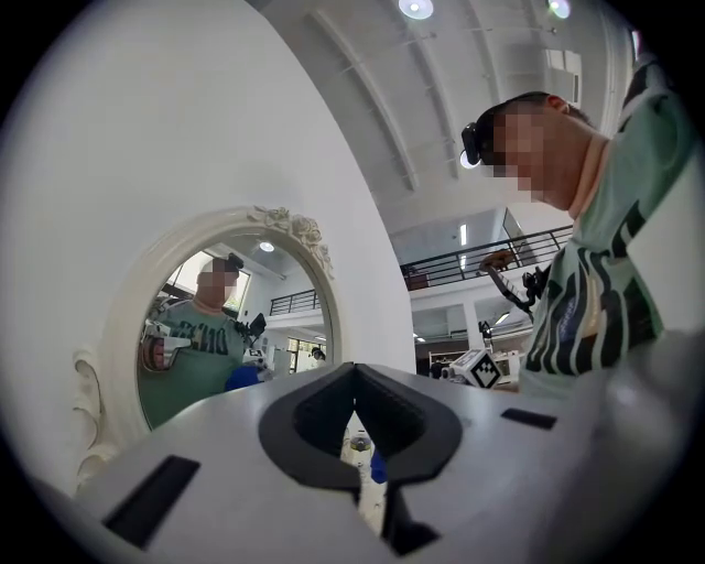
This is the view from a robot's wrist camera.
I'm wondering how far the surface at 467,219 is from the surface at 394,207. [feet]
About 8.2ft.
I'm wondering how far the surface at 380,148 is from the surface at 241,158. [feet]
About 15.8ft.
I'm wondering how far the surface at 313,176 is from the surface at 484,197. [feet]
About 20.1ft.
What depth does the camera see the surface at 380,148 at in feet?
It's 12.1ft away.
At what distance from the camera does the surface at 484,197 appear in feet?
It's about 13.8ft away.
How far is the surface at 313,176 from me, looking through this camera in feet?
Depth: 1.9ft.
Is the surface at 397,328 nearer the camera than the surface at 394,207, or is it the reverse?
That's the surface at 397,328.
